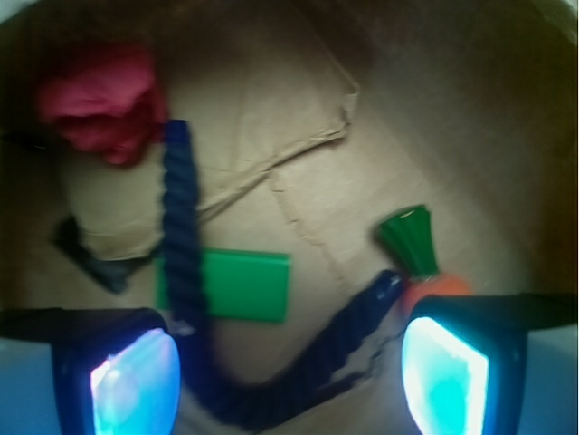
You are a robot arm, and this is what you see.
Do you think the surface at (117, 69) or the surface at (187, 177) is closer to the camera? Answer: The surface at (117, 69).
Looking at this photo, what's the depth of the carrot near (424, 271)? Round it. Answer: ~5 inches.
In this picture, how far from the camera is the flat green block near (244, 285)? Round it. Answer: ~5 inches.
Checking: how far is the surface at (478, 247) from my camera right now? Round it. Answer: ~6 inches.
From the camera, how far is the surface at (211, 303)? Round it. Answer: ~5 inches.
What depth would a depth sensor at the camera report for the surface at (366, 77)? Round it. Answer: ~6 inches.
